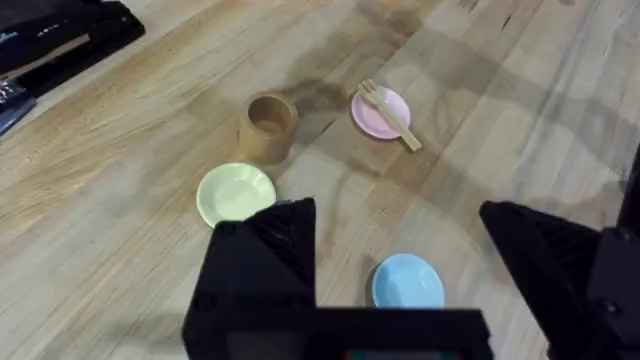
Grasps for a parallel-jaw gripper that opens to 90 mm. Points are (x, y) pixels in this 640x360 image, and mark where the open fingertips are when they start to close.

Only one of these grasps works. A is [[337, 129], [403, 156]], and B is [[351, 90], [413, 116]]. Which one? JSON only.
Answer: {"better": "B", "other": "slips"}

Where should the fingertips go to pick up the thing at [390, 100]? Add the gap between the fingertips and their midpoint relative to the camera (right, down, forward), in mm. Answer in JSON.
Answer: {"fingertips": [[346, 103], [411, 127]], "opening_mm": 90, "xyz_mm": [80, -88, 470]}

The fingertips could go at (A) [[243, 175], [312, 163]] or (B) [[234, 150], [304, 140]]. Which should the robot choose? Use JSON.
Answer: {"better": "B", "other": "misses"}

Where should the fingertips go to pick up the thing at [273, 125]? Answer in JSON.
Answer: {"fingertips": [[230, 123], [303, 138]]}

